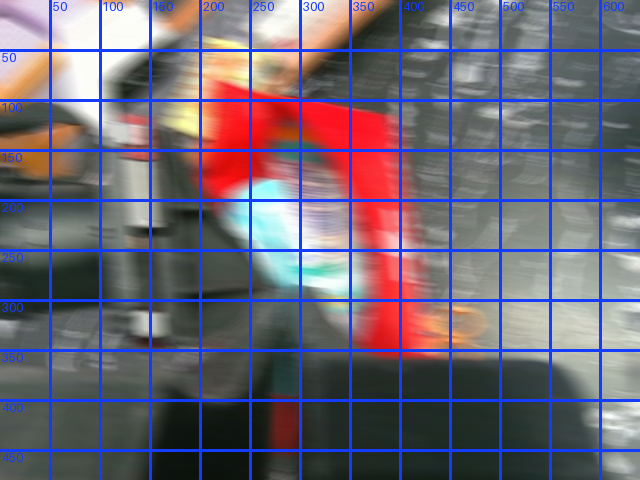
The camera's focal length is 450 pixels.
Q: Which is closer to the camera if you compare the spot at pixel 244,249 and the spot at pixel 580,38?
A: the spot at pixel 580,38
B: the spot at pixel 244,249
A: B
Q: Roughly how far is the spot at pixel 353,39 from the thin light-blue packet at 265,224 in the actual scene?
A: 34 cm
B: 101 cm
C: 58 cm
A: A
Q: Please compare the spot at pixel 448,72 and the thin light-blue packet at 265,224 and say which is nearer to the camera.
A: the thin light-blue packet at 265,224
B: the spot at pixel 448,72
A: A
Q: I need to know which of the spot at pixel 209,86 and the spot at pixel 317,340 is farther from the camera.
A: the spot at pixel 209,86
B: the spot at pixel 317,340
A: A
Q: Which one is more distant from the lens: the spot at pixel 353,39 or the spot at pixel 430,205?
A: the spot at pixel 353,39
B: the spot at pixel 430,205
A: A
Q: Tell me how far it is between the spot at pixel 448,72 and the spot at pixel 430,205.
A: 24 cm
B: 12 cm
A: B
